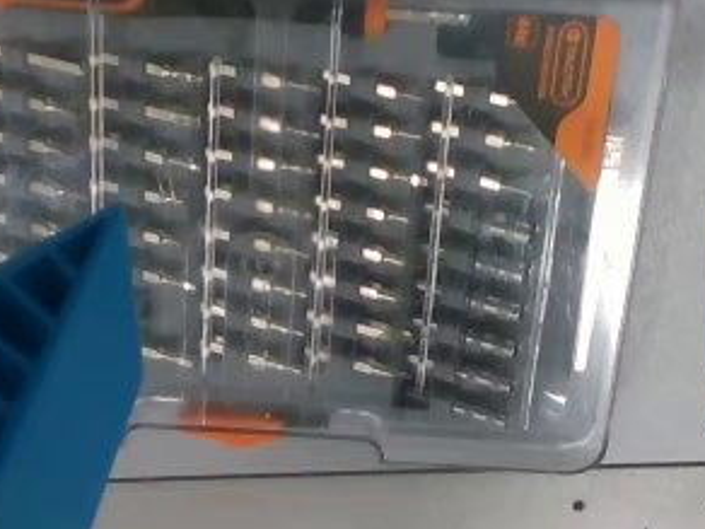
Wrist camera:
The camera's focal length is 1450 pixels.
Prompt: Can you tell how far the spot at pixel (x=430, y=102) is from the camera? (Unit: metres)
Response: The camera sees the spot at pixel (x=430, y=102) at a depth of 0.316 m.

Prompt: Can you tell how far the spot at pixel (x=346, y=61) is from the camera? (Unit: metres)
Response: The camera sees the spot at pixel (x=346, y=61) at a depth of 0.314 m.

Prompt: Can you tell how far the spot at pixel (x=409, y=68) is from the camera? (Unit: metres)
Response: The camera sees the spot at pixel (x=409, y=68) at a depth of 0.313 m.

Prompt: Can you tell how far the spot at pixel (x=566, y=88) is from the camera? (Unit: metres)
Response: The camera sees the spot at pixel (x=566, y=88) at a depth of 0.310 m.

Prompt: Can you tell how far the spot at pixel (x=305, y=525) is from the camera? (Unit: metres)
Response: The camera sees the spot at pixel (x=305, y=525) at a depth of 0.391 m.

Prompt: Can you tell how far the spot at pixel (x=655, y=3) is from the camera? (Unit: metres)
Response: The camera sees the spot at pixel (x=655, y=3) at a depth of 0.304 m.

